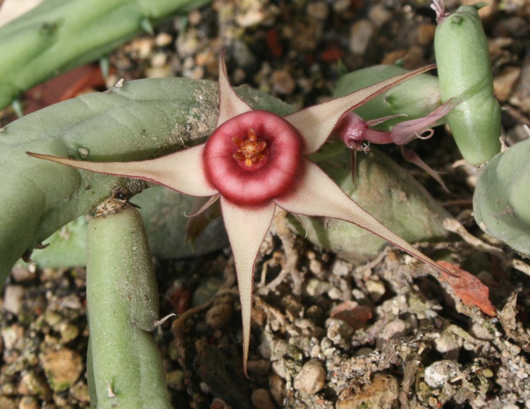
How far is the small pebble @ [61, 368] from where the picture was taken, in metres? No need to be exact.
0.21 metres
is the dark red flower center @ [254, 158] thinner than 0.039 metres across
Yes
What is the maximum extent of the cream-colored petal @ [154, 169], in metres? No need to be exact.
0.04 metres
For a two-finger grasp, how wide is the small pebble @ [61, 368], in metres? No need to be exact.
0.01 metres
